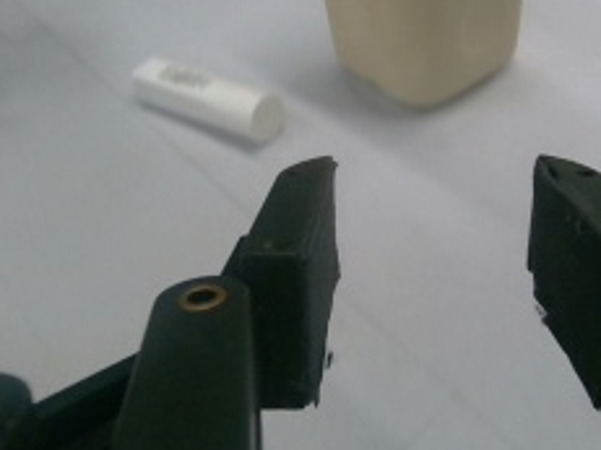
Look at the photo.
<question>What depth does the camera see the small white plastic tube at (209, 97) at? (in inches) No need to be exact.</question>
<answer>11 in or so.</answer>
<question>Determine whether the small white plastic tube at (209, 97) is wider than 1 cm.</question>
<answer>yes</answer>
